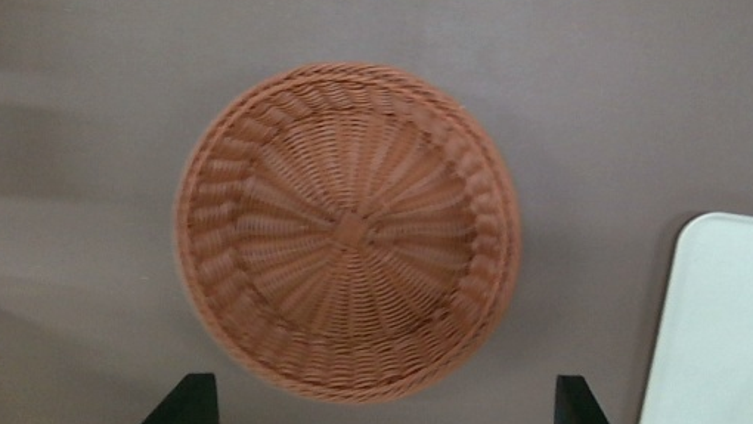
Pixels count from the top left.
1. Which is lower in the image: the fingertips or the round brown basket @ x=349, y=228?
the fingertips
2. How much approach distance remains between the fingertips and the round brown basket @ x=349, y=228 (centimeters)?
around 35.6 centimeters
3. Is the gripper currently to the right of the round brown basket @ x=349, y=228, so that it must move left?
yep
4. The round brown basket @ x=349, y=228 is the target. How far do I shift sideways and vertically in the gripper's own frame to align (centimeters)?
6.2 centimeters left, 3.4 centimeters down
